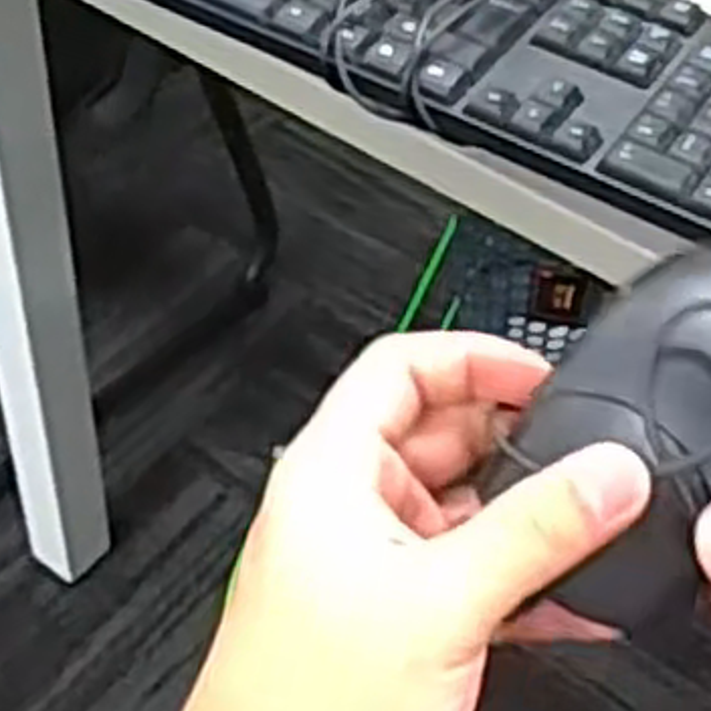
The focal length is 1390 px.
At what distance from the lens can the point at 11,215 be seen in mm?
936

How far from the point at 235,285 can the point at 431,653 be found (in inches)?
48.05

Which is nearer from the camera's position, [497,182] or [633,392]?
[633,392]

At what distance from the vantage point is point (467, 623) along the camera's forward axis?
12.58 inches

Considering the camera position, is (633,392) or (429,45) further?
(429,45)

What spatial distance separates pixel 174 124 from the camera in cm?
163.3

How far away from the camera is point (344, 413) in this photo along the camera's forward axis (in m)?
0.357

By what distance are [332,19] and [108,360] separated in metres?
0.944

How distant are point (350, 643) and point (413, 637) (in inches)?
0.59

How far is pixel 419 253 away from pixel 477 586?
3.968ft

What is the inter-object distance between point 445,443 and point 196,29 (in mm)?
326

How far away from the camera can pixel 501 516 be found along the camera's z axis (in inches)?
13.03

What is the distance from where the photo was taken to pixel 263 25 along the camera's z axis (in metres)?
0.605

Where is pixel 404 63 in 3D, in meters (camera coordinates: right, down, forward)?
(0.021, -0.123, 0.575)

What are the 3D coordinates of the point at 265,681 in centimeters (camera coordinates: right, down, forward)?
(-2.0, 7.4, 33.0)

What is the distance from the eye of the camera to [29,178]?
92.9 centimetres

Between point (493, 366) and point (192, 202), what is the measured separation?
49.96 inches

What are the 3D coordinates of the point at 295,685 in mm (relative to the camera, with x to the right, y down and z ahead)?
(-13, 74, 325)

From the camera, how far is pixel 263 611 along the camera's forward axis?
0.337m

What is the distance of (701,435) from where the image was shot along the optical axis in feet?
1.094
